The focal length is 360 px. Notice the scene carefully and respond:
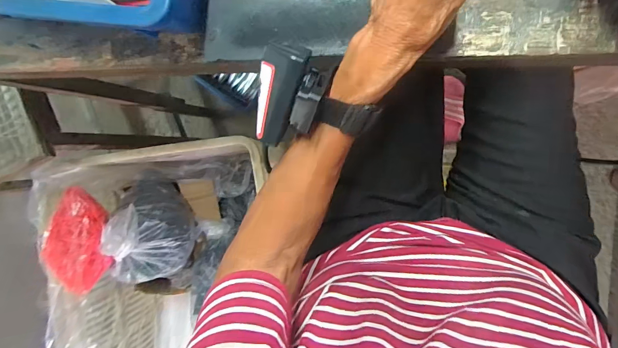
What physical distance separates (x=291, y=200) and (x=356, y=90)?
94 mm

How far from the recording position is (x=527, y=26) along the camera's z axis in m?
0.273

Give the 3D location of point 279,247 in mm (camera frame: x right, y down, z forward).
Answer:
(-20, 55, 278)

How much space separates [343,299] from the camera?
0.975ft

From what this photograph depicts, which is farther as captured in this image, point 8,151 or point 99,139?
point 99,139

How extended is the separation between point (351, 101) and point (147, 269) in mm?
629

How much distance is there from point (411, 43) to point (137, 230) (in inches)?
24.78

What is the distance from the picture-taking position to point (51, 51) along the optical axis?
0.389 m

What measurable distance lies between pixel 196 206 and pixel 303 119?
25.99 inches

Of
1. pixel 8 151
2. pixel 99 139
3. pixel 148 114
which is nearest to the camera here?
pixel 8 151

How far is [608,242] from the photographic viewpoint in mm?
810

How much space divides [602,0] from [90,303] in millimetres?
933

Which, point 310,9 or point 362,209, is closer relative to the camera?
point 310,9

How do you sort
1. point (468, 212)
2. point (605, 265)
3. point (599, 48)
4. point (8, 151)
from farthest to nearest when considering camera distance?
point (605, 265)
point (8, 151)
point (468, 212)
point (599, 48)

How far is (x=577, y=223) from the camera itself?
0.323 m

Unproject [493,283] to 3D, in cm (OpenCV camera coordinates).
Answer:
(15.8, 9.2, 29.3)

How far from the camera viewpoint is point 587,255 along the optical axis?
1.052 feet

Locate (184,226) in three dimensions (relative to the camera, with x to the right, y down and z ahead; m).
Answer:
(-0.235, 0.099, 0.729)

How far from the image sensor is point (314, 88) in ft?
0.779

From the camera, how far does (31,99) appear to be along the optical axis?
57.8 cm

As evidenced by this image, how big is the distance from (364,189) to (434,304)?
0.145 m

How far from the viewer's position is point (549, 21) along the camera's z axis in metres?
0.269

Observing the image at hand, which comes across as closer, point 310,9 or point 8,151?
point 310,9
